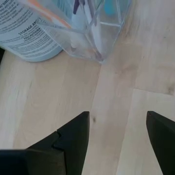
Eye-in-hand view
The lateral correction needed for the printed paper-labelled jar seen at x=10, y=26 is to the left.
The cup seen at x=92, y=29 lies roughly 92 millimeters from the fingertips.
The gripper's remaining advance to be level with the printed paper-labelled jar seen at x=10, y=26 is 61 millimeters.
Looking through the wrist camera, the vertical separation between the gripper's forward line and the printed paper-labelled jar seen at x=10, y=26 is 61 millimeters up.
